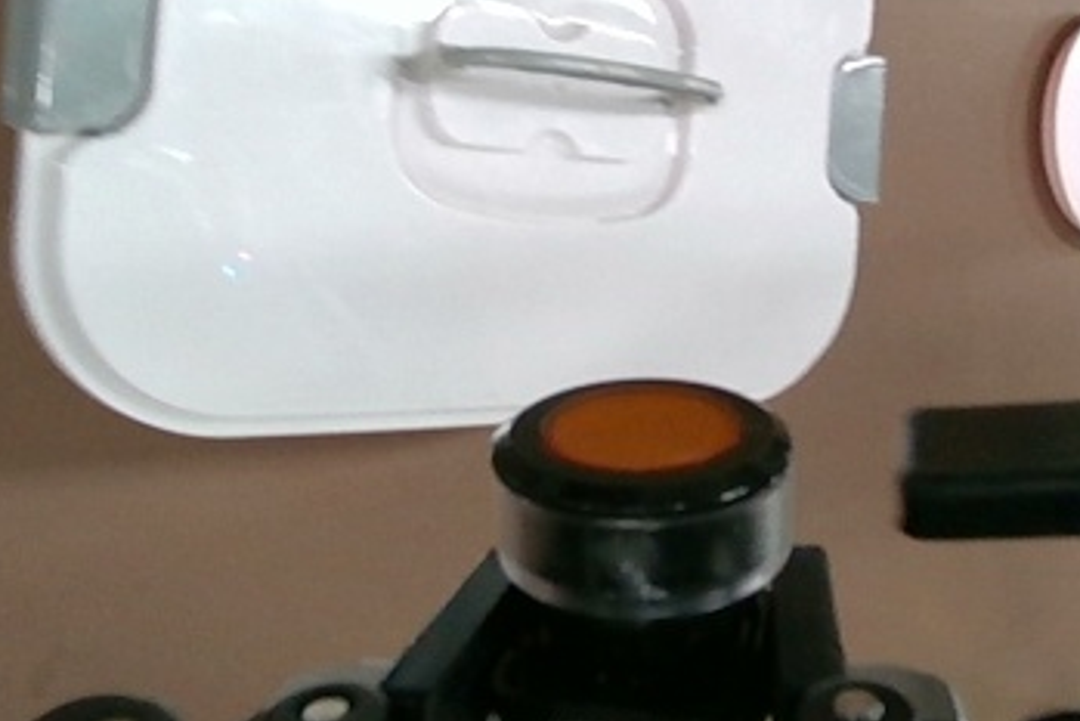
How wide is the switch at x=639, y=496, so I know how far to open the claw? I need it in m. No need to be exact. Approximately 0.03 m.
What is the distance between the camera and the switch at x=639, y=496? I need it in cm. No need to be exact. Roughly 12 cm from the viewpoint.
